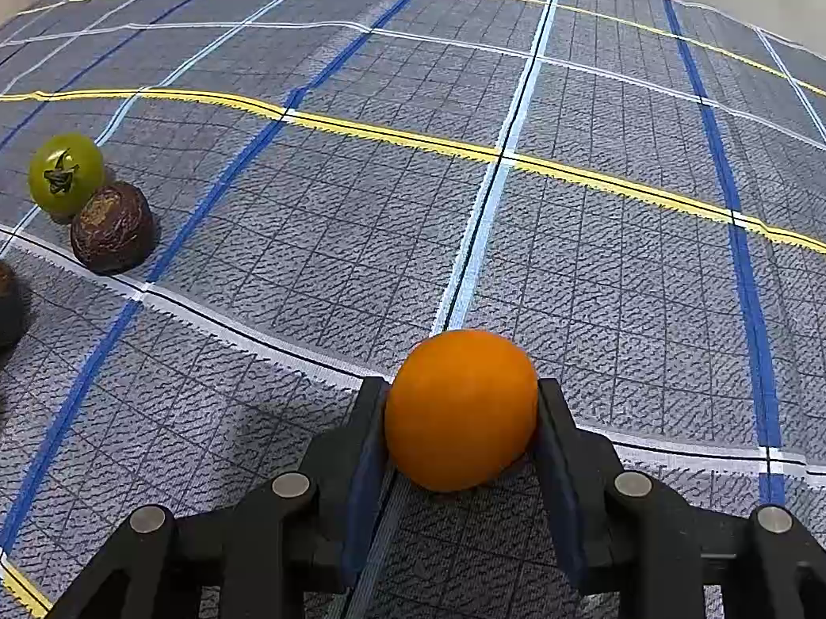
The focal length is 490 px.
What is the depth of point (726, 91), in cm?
26.7
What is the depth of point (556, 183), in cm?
19.0
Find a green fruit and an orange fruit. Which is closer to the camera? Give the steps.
Green fruit: pixel (66, 171), depth ≈ 14.7 cm
Orange fruit: pixel (459, 418), depth ≈ 9.7 cm
Compare the depths: 9.7 < 14.7
Closer to the camera: orange fruit
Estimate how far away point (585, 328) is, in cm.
14.7
